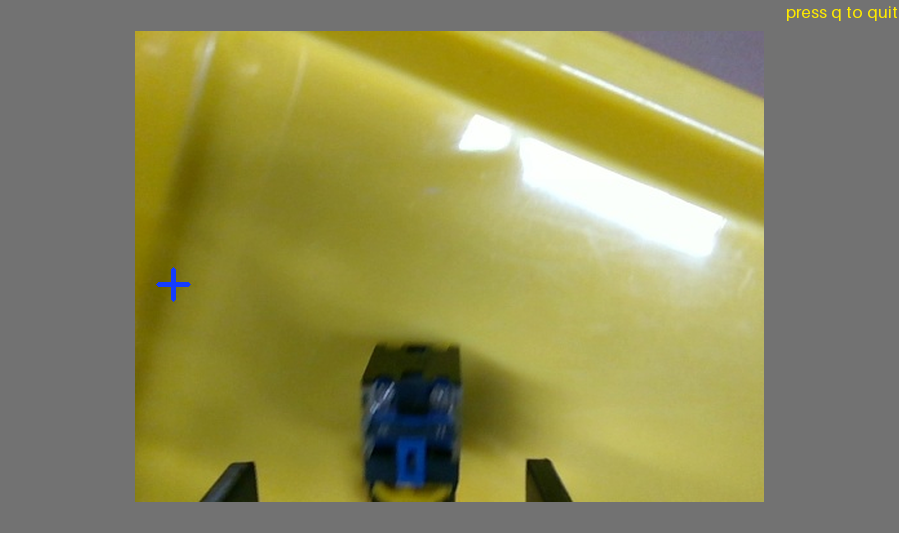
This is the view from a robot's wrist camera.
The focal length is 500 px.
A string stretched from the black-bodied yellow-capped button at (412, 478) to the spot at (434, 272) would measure 65 millimetres.
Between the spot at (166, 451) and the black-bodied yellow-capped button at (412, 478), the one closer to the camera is the black-bodied yellow-capped button at (412, 478).
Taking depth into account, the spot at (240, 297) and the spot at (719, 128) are 154 millimetres apart.
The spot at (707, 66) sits 159 millimetres from the camera.
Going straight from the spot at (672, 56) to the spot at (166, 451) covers 223 millimetres.
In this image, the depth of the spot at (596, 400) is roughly 176 millimetres.
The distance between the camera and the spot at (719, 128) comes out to 134 millimetres.
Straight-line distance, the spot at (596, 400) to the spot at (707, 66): 113 millimetres.
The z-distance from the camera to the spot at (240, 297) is 170 millimetres.
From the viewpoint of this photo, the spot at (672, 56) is 159 millimetres away.
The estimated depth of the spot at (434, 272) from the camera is 169 millimetres.
